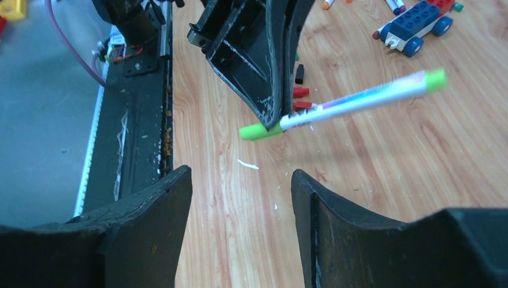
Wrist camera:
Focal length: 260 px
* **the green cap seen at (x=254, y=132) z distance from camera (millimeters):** 202
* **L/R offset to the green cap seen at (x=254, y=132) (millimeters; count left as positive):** -8
